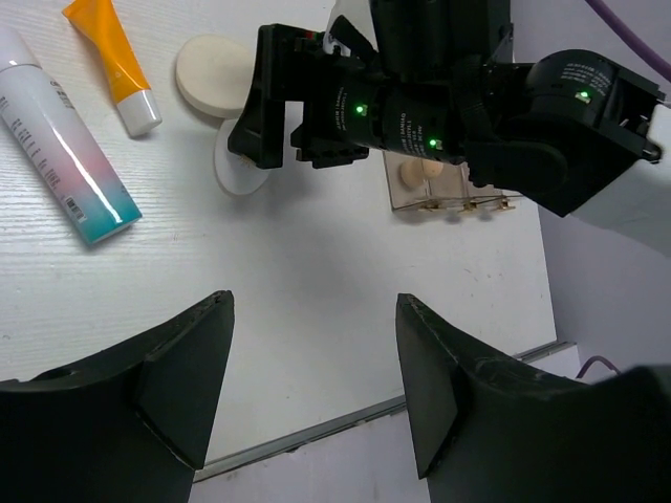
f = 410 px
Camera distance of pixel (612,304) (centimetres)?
I'd estimate 70.8 centimetres.
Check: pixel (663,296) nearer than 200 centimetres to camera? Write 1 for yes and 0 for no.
1
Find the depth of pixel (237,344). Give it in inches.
15.4 inches or so.
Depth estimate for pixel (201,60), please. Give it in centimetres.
38.3 centimetres, roughly.
